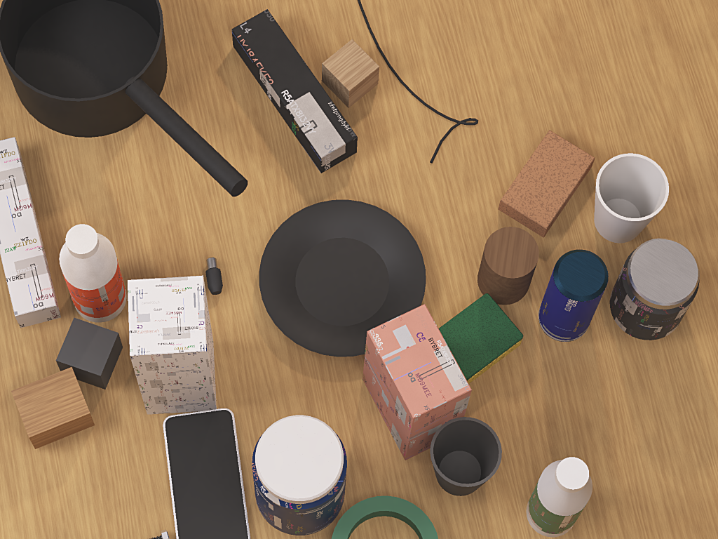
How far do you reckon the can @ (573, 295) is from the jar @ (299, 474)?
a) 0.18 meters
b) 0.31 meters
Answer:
b
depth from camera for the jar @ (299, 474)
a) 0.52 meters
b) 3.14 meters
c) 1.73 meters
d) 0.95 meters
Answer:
c
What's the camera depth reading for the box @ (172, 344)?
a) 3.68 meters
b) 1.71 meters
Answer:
b
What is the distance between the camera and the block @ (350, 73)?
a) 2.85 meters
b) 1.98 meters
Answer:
b
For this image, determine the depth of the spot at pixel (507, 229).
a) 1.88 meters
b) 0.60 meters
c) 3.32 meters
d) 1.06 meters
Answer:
a
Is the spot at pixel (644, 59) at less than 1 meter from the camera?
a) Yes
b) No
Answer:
b
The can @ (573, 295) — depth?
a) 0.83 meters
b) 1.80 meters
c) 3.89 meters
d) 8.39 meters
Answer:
b
